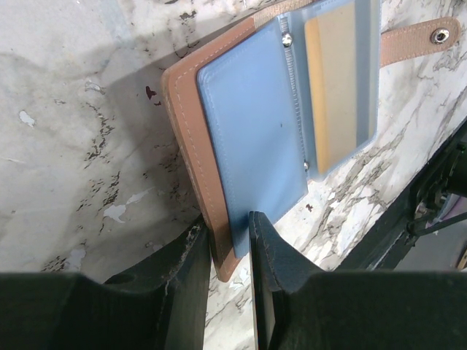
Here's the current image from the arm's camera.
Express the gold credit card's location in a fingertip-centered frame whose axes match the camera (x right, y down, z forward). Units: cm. (4.6, -9.0, 0.0)
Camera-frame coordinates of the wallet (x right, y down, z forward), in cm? (1.0, -3.8, 13.7)
